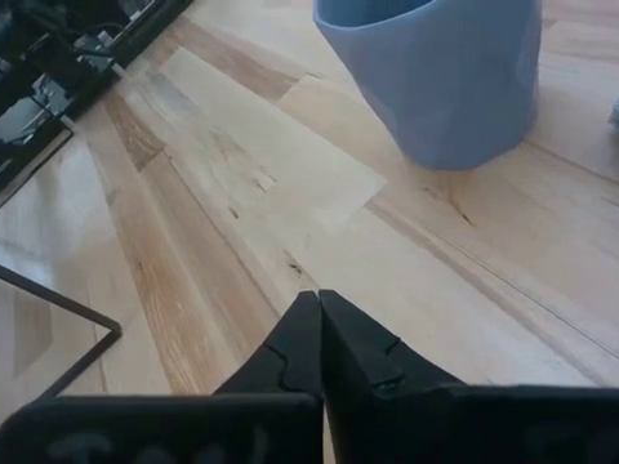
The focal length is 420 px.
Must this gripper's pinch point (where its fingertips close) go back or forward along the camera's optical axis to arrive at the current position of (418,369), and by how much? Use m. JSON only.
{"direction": "back", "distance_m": 0.043}

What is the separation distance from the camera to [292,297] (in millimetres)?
231

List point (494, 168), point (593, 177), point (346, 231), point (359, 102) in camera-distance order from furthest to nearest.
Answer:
point (359, 102) → point (346, 231) → point (494, 168) → point (593, 177)

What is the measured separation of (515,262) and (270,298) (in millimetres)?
124

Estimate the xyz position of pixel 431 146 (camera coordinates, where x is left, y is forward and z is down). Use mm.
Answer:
(-60, 213, -42)

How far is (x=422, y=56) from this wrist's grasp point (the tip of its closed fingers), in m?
0.110

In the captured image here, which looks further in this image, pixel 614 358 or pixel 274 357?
pixel 614 358

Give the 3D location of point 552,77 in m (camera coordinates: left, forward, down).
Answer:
(-0.125, 0.227, -0.080)

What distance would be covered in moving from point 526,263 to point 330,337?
13.2cm

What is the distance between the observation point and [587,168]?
0.633 ft

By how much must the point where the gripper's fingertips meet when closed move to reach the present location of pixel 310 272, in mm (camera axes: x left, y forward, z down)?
(1, 125, 4)

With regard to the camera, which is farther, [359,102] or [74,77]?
[74,77]

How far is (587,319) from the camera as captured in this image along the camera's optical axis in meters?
0.162

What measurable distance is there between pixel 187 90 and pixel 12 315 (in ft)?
0.948

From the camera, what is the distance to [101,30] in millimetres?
722

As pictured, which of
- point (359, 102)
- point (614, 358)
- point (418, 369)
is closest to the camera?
point (418, 369)

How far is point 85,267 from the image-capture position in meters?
0.356

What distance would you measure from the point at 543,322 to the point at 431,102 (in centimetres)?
10.0

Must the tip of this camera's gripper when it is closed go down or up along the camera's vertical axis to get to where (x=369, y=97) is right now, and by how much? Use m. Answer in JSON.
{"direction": "up", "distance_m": 0.082}

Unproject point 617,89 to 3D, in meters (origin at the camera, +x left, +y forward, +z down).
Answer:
(-0.142, 0.207, -0.066)

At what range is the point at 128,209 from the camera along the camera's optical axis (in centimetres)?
37.3

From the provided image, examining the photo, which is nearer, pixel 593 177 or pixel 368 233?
pixel 593 177

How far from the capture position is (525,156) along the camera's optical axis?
21.0cm

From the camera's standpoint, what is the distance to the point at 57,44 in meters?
0.549

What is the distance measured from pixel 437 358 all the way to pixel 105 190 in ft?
1.223

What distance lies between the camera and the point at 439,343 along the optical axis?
0.594ft

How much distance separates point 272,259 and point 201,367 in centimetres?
7.5
